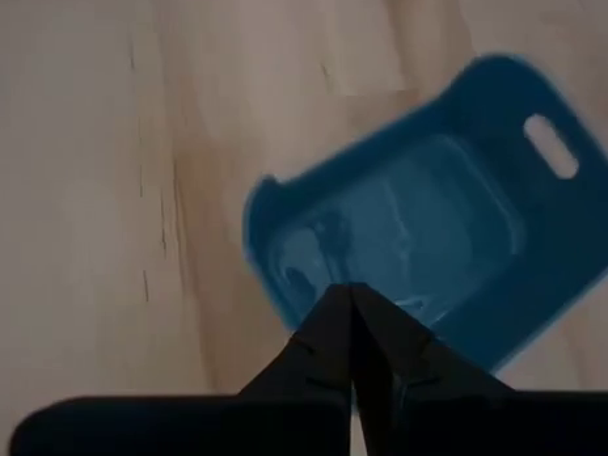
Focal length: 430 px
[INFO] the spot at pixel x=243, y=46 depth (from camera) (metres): 0.221
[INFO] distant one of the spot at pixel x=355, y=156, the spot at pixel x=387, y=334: spot at pixel x=355, y=156
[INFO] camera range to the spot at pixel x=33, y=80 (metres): 0.200
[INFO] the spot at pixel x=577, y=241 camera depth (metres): 0.206
